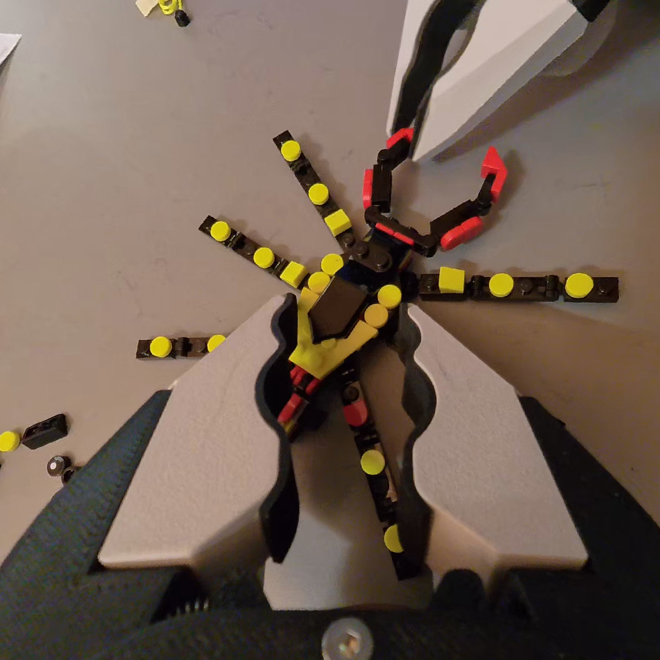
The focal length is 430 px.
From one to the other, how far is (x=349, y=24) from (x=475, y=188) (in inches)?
4.41

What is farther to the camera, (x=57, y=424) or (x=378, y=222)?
(x=57, y=424)

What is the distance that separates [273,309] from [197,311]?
0.07 metres

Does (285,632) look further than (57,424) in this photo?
No

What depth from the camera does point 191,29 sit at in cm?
24.1

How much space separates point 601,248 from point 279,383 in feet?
0.42

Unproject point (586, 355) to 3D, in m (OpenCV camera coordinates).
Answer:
(0.088, 0.009, 0.142)

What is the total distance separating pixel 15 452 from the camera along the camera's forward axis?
182mm

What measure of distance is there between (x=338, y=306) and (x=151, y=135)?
14.7 centimetres

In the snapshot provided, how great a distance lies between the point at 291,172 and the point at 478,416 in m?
0.15

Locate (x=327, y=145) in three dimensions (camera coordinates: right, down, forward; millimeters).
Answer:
(0, -81, 196)

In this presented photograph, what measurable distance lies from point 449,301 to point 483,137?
7.4cm

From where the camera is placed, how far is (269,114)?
21.0cm

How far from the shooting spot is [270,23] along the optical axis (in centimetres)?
22.9

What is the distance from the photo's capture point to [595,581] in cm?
5.7

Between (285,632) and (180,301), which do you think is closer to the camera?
(285,632)

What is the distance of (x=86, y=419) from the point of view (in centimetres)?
17.9

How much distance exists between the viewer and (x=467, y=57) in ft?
0.44

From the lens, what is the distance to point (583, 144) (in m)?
0.17

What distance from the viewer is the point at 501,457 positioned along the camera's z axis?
77 mm

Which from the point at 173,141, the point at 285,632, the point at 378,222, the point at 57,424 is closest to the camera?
the point at 285,632

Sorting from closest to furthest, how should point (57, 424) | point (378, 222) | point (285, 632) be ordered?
point (285, 632) < point (378, 222) < point (57, 424)

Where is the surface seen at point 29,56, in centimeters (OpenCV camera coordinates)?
(-16.8, -15.3, 26.4)
